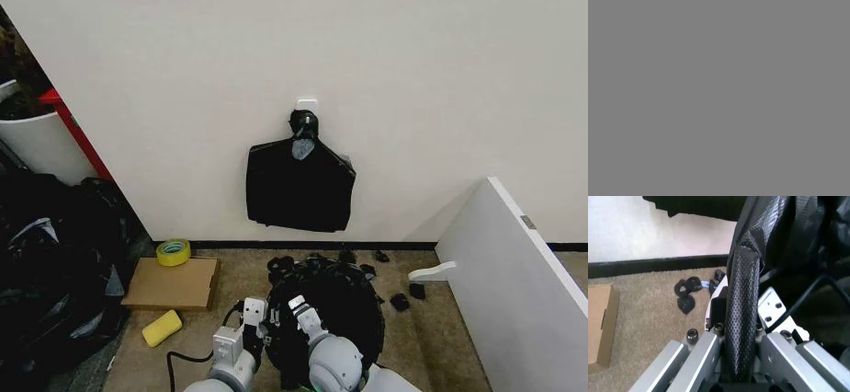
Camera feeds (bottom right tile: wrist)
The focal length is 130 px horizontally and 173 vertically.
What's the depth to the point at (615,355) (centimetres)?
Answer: 38.7 cm
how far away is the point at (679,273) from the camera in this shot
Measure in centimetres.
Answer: 55.1 cm
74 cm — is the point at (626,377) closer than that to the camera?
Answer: yes
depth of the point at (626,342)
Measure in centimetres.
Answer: 40.7 cm
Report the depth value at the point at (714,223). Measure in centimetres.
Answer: 47.5 cm
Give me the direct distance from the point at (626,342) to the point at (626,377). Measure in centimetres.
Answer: 7.7 cm
